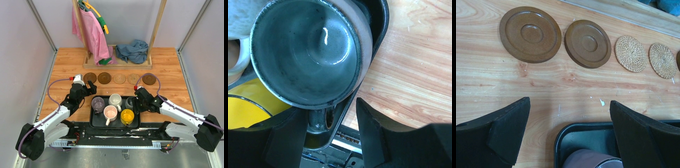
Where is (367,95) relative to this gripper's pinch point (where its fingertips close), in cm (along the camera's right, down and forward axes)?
(4.7, -0.1, 4.3)

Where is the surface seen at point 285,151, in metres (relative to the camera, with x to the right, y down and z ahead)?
(-0.031, 0.040, 0.079)

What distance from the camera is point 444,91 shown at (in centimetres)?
17.3

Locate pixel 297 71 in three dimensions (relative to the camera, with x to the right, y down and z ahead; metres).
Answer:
(-0.043, -0.012, 0.140)

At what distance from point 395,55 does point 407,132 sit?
0.14 metres

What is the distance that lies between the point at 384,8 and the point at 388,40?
42mm

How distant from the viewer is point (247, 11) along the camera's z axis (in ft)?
0.40

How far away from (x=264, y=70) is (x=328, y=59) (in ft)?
0.25

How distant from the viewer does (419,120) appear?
0.638 ft

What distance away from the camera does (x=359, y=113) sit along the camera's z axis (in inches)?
4.85

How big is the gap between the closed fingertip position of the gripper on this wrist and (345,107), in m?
0.03

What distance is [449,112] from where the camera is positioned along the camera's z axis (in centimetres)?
18.3

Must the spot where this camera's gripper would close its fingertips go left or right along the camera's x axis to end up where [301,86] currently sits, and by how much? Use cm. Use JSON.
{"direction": "left", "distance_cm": 3.0}

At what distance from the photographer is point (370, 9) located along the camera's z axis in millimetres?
143

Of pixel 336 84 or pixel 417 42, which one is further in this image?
pixel 417 42

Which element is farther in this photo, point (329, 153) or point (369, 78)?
point (329, 153)

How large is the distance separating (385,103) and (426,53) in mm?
80

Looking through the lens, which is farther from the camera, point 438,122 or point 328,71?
point 438,122

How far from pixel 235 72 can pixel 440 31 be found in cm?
22.8

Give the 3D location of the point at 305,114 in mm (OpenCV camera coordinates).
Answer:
(-30, 28, 123)

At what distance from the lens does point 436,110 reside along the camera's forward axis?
184mm

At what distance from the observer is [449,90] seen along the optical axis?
0.17 m

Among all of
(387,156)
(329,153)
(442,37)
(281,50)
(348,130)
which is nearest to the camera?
(387,156)

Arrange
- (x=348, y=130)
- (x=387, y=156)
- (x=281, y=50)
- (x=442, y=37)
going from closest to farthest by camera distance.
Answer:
1. (x=387, y=156)
2. (x=281, y=50)
3. (x=442, y=37)
4. (x=348, y=130)

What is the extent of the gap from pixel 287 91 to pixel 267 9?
0.06m

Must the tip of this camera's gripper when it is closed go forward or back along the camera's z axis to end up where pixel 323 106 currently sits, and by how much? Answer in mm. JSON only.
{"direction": "back", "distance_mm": 41}

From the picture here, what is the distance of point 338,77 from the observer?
0.461ft
